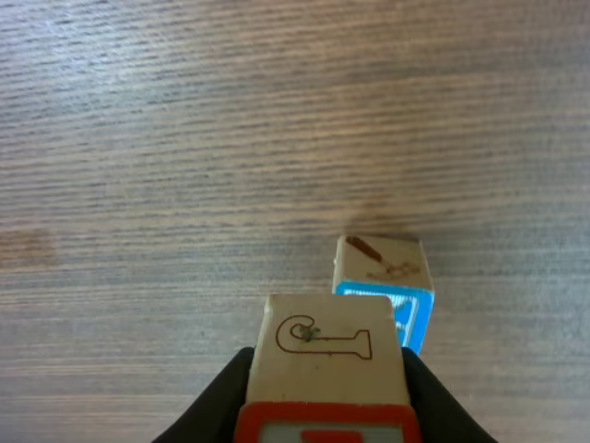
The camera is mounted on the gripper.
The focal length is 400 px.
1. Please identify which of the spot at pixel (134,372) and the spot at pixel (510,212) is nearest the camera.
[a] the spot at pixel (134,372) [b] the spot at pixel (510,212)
[b] the spot at pixel (510,212)
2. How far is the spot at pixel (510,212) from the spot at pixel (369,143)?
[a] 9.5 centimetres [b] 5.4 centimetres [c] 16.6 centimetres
[b] 5.4 centimetres
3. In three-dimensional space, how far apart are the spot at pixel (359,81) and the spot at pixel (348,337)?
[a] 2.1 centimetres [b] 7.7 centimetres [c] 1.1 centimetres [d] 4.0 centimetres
[b] 7.7 centimetres
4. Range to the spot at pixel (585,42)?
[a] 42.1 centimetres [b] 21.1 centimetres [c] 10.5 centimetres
[c] 10.5 centimetres
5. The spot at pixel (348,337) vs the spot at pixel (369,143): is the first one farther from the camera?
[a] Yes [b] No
[b] No
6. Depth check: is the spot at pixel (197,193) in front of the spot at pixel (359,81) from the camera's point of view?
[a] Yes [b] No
[b] No
